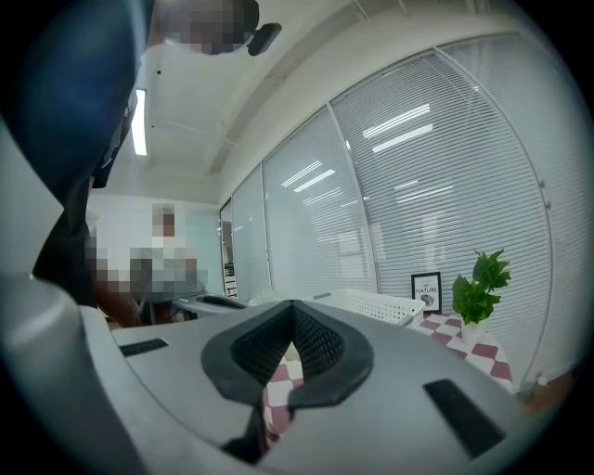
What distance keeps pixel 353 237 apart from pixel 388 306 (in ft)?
1.880

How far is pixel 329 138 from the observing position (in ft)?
3.383

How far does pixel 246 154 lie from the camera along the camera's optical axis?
2179 mm

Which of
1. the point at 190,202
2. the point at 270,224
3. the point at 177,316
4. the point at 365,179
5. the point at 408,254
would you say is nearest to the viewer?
the point at 177,316

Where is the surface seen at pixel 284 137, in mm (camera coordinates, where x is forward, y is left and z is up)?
(1414, 120, 1094)

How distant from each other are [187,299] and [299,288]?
3.840 ft

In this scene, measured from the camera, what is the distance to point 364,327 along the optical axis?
2.78 inches

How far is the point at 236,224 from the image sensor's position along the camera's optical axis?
2311 mm

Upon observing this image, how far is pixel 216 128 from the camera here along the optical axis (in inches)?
80.04

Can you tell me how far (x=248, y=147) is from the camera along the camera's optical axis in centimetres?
213.9

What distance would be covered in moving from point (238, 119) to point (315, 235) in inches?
105.78

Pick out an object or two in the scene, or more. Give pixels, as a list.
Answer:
- potted plant (480, 287)

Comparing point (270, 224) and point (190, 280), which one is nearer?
point (190, 280)

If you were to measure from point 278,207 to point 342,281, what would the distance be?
0.969m

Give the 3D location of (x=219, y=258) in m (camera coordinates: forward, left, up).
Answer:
(3.006, 1.755, -0.579)

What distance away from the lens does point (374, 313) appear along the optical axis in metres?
0.410

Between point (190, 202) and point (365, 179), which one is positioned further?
point (190, 202)

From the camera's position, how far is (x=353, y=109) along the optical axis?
33.77 inches
